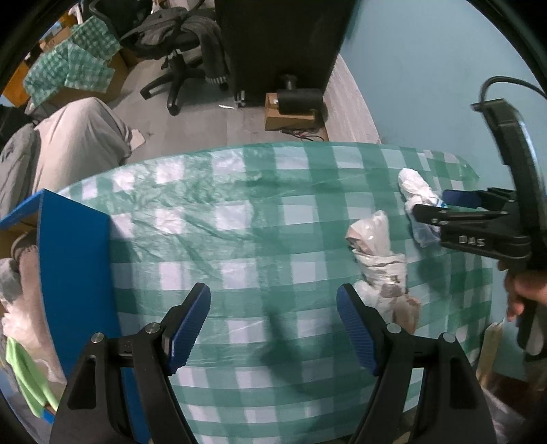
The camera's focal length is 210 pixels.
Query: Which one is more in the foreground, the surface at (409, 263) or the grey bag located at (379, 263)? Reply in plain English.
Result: The grey bag located at (379, 263) is in front.
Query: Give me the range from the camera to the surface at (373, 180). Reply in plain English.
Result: 8.7 inches or so.
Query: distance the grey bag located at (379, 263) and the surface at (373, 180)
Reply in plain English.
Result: About 4.2 inches apart.
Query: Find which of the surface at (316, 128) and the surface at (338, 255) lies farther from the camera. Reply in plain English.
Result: The surface at (316, 128) is deeper.
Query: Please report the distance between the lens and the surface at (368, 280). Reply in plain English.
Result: I'd estimate 7.1 inches.
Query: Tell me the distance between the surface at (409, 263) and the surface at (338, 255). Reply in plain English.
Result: Somewhere around 3.7 inches.
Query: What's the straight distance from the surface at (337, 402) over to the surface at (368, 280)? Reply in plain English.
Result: Around 6.2 inches, point to point.
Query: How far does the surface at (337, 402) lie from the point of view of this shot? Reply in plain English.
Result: The depth is 6.9 inches.
